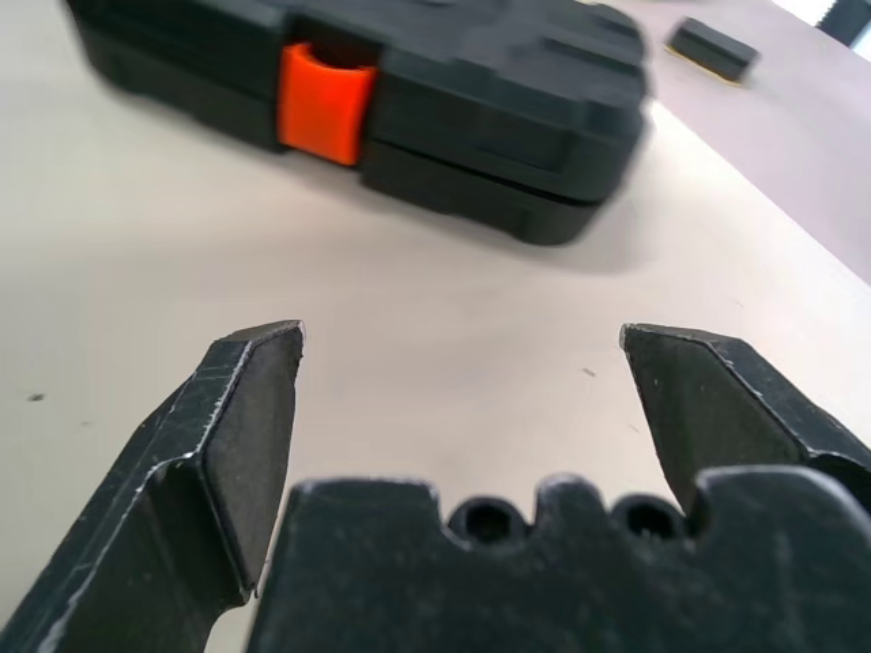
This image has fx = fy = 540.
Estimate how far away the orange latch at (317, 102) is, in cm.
21.3
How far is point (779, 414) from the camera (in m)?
0.063
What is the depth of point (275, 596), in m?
0.043
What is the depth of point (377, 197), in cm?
23.2
